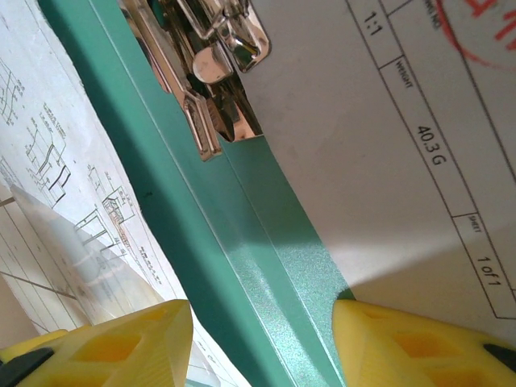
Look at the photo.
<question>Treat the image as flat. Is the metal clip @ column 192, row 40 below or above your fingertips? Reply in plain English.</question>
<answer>The metal clip @ column 192, row 40 appears above the fingertips in the image.</answer>
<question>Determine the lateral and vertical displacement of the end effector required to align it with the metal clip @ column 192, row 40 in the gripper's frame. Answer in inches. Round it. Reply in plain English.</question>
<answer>Move 1 in to the left and 3 in up.</answer>
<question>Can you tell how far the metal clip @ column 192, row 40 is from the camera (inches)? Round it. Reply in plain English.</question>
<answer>Roughly 3 in.</answer>
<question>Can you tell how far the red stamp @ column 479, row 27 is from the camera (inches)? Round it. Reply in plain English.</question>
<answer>Roughly 2 in.</answer>
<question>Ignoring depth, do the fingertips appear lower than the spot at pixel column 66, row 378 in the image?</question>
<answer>No.</answer>
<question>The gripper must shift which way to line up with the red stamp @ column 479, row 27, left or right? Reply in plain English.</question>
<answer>Confirmed: right.</answer>
